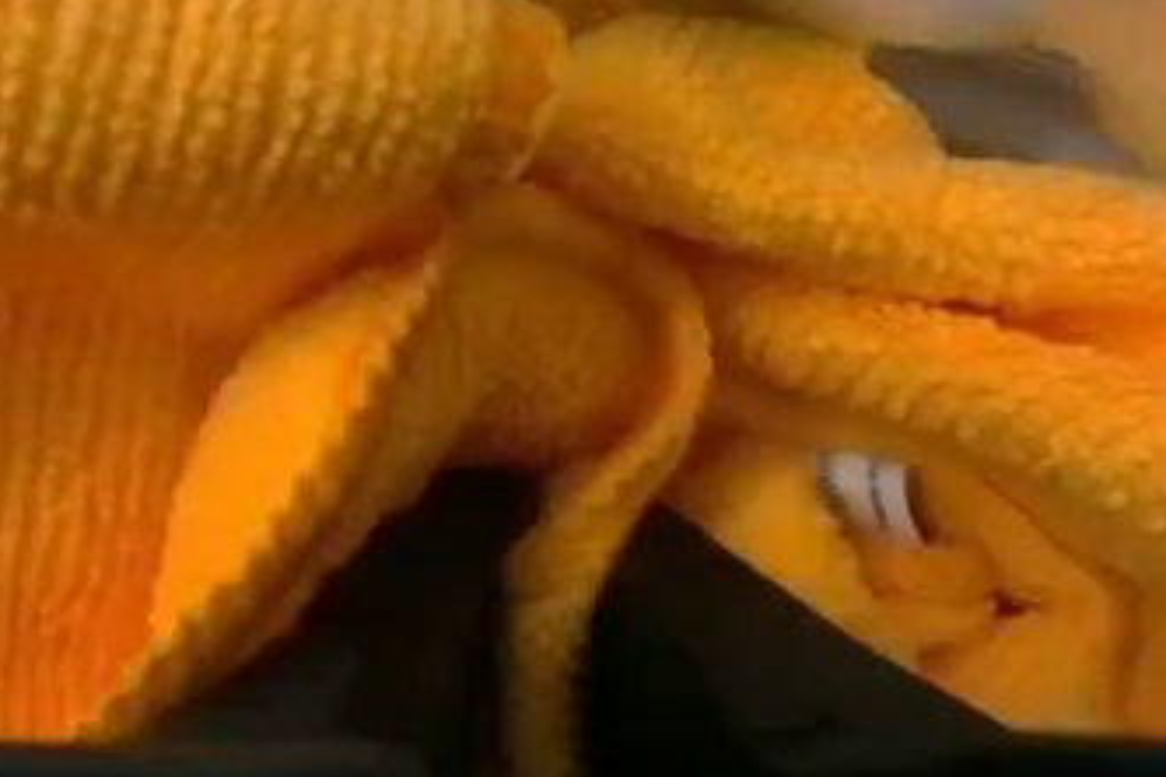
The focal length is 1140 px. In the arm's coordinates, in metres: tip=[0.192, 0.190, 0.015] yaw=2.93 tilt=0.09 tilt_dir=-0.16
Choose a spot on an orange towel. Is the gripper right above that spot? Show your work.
Orange towel: at (526, 442)
Where the gripper would land: (536, 521)
Error right in the image: about -0.001 m
Error up in the image: about 0.016 m
Image right, in the arm's axes = (cos(yaw), sin(yaw)) = (cos(2.93), sin(2.93)) = (-0.978, 0.210)
Image up, in the arm's axes = (-sin(yaw), cos(yaw)) = (-0.210, -0.978)
Move = error right * image right + error up * image up = -0.001 * (-0.978, 0.210) + 0.016 * (-0.210, -0.978) = (-0.002, -0.016) m
Target = tip + move = (0.192, 0.190) + (-0.002, -0.016) = (0.190, 0.174) m
Distance to move = sqrt((-0.002)^2 + (-0.016)^2) = 0.016 m
Lined up (within 0.02 m)? 0.016 < 0.02, so yes
